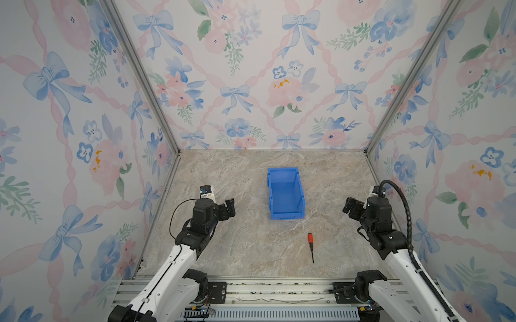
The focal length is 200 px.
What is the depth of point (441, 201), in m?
0.757
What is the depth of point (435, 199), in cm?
78.2
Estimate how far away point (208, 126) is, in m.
1.124
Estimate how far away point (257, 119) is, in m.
1.095
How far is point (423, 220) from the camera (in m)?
0.843
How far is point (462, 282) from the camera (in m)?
0.680
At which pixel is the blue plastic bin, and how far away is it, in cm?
(286, 195), 104.7 cm
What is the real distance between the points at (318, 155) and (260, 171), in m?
0.374
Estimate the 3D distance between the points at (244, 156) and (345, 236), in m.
0.674
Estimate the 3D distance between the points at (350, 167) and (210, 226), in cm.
86.0
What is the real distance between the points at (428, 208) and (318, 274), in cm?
52.8
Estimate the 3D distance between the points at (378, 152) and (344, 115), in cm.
32.1
